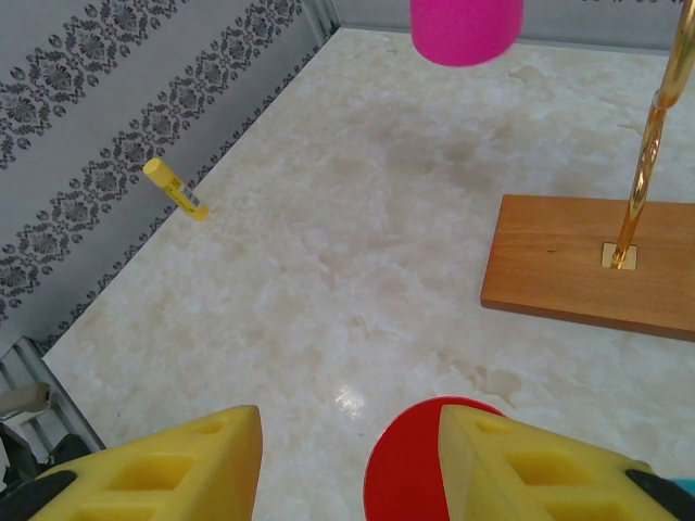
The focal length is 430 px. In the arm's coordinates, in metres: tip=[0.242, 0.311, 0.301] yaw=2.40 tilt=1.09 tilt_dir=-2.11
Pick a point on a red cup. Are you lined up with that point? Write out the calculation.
Red cup: at (411, 472)
Spot straight below the gripper: (483, 516)
Gap right in the picture: about -0.017 m
Gap up in the picture: about 0.009 m
Picture right, in the arm's axes = (cos(yaw), sin(yaw)) = (cos(2.40), sin(2.40)) = (-0.737, 0.675)
Picture up, in the arm's axes = (-sin(yaw), cos(yaw)) = (-0.675, -0.737)
Move = gap right * picture right + gap up * picture up = -0.017 * (-0.737, 0.675) + 0.009 * (-0.675, -0.737) = (0.006, -0.018) m
New position = tip + move = (0.242, 0.311) + (0.006, -0.018) = (0.248, 0.293) m
Distance to move = sqrt(0.006^2 + (-0.018)^2) = 0.019 m
Lined up (within 0.02 m)? 0.019 < 0.02, so yes
